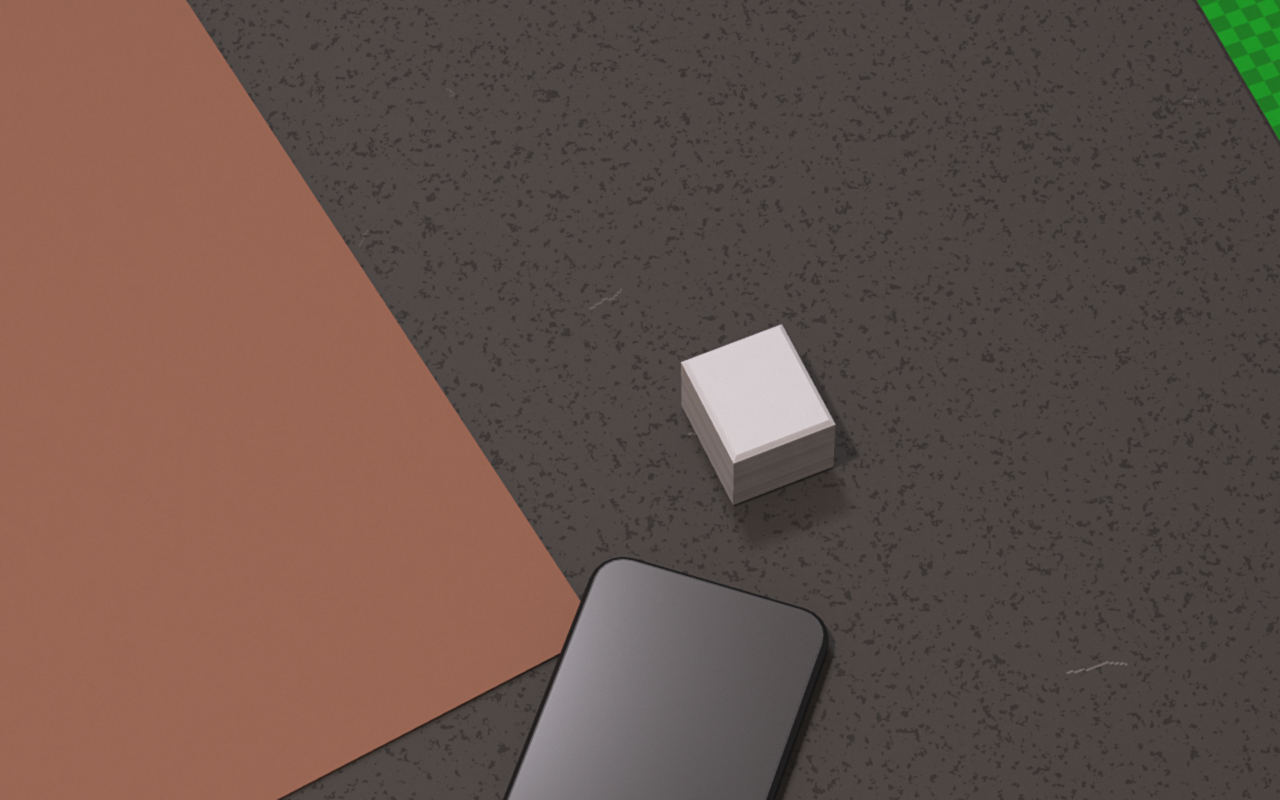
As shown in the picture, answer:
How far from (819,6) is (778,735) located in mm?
253

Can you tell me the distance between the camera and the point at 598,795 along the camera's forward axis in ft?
4.015

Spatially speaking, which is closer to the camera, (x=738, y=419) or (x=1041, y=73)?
(x=738, y=419)

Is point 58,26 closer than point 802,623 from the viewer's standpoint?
No

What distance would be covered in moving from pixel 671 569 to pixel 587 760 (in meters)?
0.065

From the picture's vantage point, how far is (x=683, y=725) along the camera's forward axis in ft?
4.050

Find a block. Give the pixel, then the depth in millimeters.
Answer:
(757,414), 1265 millimeters

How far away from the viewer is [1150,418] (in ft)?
4.243

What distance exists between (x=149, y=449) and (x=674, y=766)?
18.4cm

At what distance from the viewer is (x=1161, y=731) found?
4.073 feet

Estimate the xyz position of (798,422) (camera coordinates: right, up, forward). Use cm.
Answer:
(4.5, -0.6, 126.3)

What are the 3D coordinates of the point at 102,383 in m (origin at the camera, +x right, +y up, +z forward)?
(-0.156, 0.005, 1.301)

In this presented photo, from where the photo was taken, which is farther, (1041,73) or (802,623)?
(1041,73)

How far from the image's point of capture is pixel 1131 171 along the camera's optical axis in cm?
133.7

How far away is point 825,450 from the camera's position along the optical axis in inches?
50.17

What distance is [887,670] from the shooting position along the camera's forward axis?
125.2 cm

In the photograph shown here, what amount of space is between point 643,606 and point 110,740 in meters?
0.152

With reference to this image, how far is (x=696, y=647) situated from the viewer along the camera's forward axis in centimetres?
124.7
